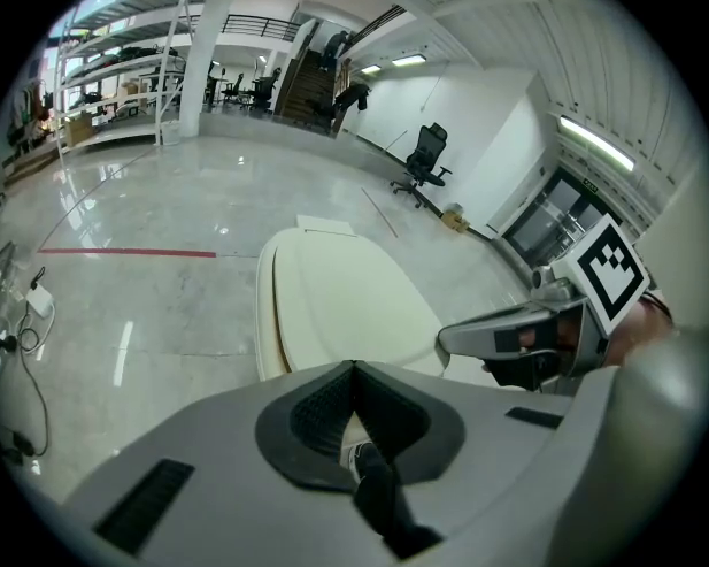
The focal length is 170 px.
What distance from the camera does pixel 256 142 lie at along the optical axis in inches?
66.40

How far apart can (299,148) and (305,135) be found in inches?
8.19

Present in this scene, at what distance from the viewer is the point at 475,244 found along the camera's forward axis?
2.511 m

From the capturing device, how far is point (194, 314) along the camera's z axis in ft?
1.372

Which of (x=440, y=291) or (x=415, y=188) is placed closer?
(x=440, y=291)

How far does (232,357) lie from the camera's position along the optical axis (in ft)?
1.345

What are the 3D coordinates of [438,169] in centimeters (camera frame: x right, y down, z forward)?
(136.3, -182.9, 234.1)

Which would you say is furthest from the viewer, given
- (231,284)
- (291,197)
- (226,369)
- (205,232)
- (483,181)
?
(483,181)

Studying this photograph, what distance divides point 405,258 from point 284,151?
200.0 centimetres

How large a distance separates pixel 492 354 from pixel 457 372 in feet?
2.650

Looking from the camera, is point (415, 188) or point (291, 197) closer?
point (291, 197)

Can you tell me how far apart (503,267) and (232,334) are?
12.761 feet

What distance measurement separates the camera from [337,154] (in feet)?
7.213

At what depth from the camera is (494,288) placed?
5.495ft

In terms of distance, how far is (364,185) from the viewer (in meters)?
1.883

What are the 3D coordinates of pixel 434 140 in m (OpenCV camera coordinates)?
(1.152, -2.012, 1.908)

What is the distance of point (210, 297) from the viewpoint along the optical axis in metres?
0.474
